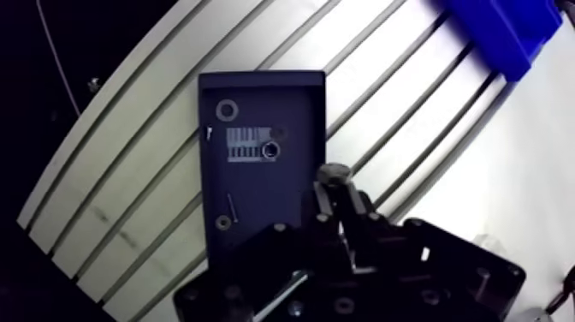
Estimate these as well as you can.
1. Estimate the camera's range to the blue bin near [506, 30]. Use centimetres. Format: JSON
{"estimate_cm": 26.8}
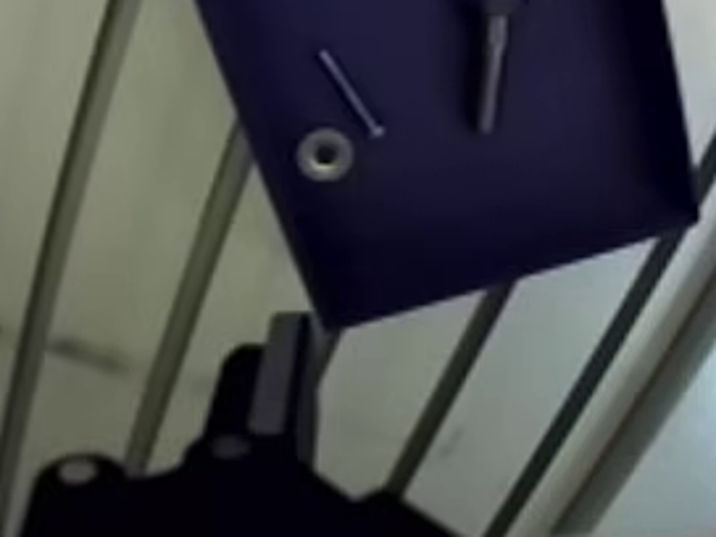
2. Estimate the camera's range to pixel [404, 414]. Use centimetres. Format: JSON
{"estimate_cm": 37.6}
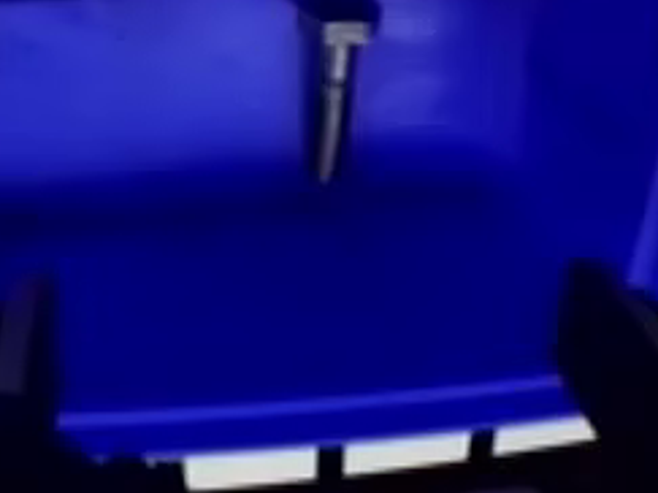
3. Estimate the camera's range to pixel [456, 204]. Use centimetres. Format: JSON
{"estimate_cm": 26.2}
